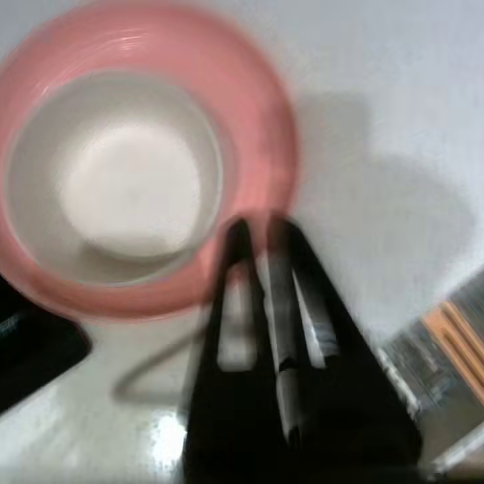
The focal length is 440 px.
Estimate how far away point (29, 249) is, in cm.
25.9
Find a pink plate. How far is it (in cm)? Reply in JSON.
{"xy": [6, 135], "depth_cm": 26.6}
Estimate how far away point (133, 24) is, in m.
0.27
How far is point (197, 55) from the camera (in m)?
0.27
